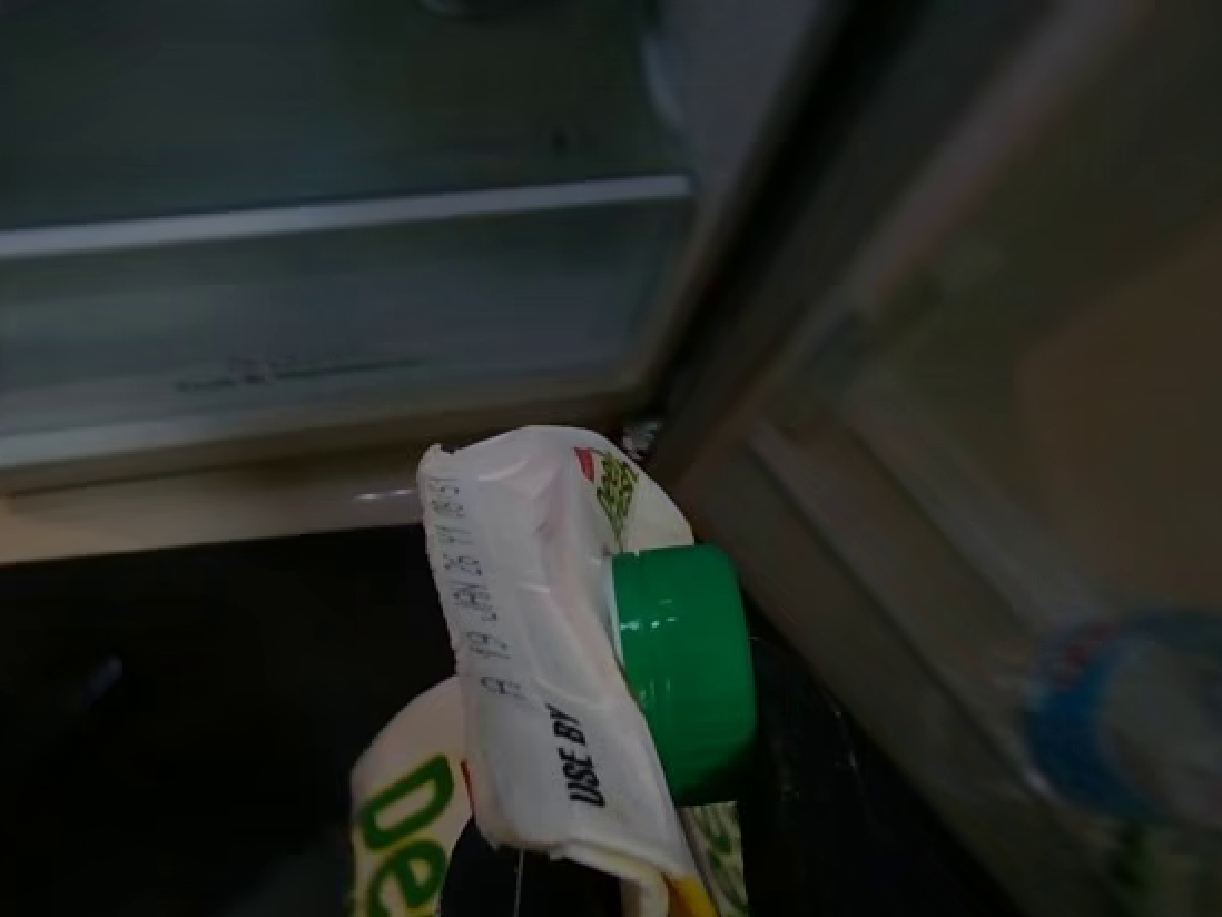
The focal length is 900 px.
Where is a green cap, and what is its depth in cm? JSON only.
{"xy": [682, 628], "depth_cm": 8.3}
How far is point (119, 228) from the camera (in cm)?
40.2
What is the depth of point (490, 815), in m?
0.067
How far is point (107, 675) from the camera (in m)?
0.635
